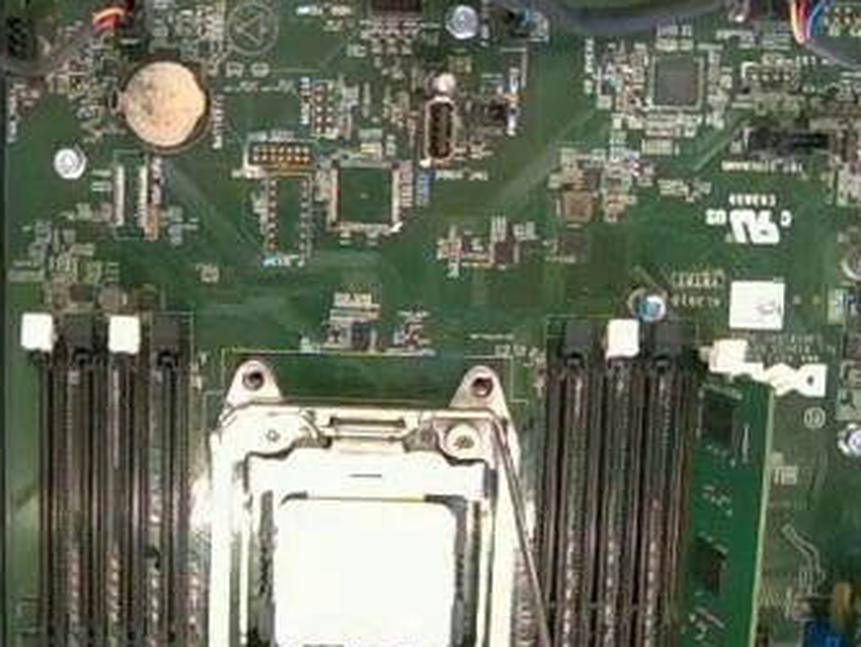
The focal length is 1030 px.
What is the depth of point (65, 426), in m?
0.255
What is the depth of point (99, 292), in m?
0.253
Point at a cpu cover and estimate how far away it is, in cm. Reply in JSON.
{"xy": [367, 431], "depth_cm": 24.8}
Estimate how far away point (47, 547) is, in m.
0.255
